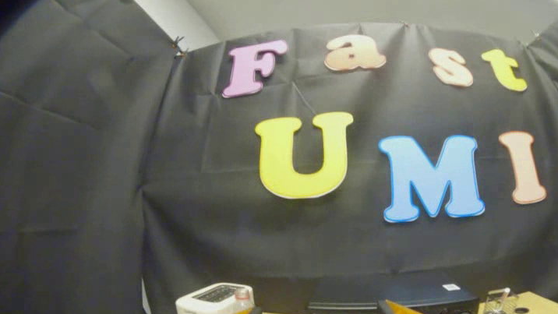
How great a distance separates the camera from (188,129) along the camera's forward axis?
3.411ft

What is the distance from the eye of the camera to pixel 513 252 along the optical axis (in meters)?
0.501

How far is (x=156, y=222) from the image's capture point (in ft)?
2.901

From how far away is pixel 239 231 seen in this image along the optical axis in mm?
809

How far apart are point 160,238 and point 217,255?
0.261 meters

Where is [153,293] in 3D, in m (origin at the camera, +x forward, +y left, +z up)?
(0.799, 0.556, -0.606)

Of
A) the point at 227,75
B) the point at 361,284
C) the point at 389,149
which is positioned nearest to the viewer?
the point at 361,284

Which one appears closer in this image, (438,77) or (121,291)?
(121,291)

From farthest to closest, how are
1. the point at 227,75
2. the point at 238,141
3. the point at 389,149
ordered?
the point at 227,75
the point at 238,141
the point at 389,149

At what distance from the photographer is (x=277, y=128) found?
0.935 m

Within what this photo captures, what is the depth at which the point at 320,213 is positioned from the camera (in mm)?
766

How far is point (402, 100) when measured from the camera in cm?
85.0

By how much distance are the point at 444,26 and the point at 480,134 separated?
0.806m

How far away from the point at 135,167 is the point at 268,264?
674mm

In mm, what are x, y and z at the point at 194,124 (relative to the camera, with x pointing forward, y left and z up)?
(1052, 372, 172)

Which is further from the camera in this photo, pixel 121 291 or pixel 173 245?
pixel 173 245

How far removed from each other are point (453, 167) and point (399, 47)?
0.691 metres

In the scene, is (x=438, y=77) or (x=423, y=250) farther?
(x=438, y=77)

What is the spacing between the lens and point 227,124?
3.317 ft

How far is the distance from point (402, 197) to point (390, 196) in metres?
0.039

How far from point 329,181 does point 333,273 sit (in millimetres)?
337

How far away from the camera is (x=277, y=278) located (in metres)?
0.732

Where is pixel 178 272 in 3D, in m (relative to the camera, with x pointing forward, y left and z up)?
(0.815, 0.410, -0.482)
